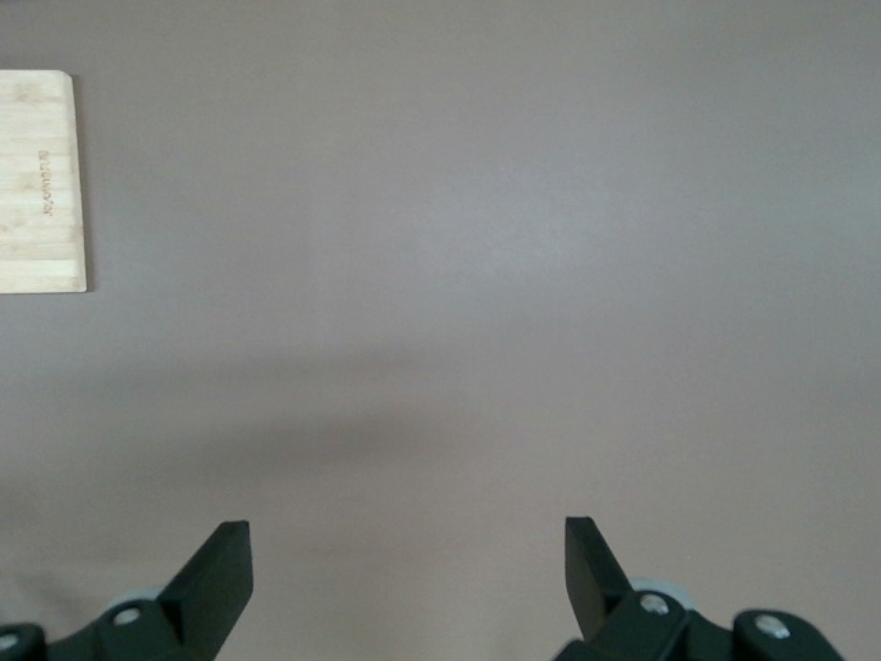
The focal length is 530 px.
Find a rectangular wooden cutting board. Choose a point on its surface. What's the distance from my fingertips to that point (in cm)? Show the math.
Where the fingertips would meet: at (408, 526), depth ≈ 16.4 cm
Rectangular wooden cutting board: at (41, 207), depth ≈ 58.4 cm
Forward = object depth - fingertip depth = 58.4 - 16.4 = 42.0 cm
Right of the fingertips ≈ -43.4 cm
Down from the fingertips ≈ -19.9 cm
Distance = √(forward² + right² + down²) = √(42.0² + (-43.4)² + (-19.9)²) = 63.6 cm
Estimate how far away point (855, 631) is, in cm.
65.7
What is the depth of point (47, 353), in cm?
61.2
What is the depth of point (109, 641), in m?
0.097
